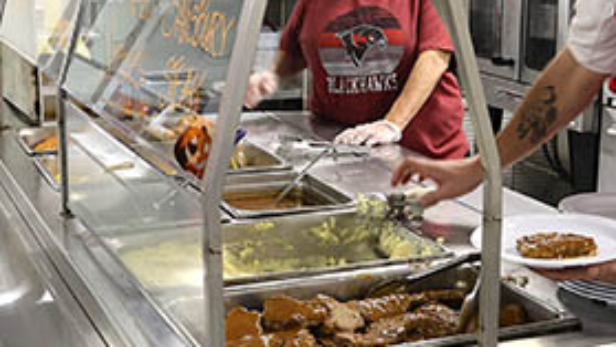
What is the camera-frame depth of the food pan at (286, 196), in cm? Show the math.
Edge pixels: (222, 196), (350, 196)
True size across the view ≈ 26.6 cm
Size in the image = 350 - 222 = 128 px
Focal length ≈ 1150 px
Depth = focal length * true size / size in the image = 1150 * 26.6 / 128 = 239.0 cm
